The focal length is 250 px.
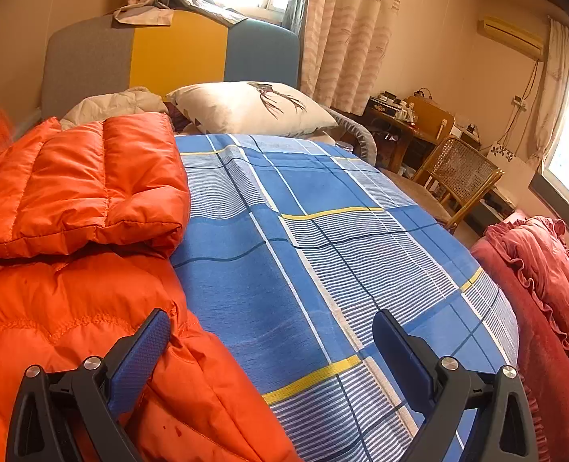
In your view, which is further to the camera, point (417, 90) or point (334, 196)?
point (417, 90)

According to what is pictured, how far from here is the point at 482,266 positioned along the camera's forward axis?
20.44 inches

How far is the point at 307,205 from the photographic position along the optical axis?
0.284 m

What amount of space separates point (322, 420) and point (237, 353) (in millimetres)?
63

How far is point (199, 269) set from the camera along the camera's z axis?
0.173 meters

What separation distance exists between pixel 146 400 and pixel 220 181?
0.784 feet

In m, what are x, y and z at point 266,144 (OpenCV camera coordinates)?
(-0.029, -0.145, 0.400)

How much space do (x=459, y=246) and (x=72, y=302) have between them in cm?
43.6

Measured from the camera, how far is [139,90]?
2.194 feet

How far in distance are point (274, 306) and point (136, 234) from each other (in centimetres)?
9.7

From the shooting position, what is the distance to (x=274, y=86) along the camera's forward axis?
765 millimetres

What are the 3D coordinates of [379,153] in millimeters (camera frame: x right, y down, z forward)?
(647, -528, 1553)

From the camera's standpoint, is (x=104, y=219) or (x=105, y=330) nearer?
(x=105, y=330)

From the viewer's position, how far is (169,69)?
716mm

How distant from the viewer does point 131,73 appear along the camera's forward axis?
643 mm

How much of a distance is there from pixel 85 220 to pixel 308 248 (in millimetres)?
180

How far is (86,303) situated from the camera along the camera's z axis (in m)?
0.087

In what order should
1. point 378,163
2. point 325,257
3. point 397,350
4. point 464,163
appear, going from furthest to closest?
1. point 378,163
2. point 464,163
3. point 325,257
4. point 397,350

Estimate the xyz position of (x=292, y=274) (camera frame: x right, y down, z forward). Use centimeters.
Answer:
(0.6, 3.1, 17.8)

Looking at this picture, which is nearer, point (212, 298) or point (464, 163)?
point (212, 298)

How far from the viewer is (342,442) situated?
93mm

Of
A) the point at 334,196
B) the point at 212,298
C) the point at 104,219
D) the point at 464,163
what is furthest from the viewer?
the point at 464,163

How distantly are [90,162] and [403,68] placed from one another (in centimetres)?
213.3
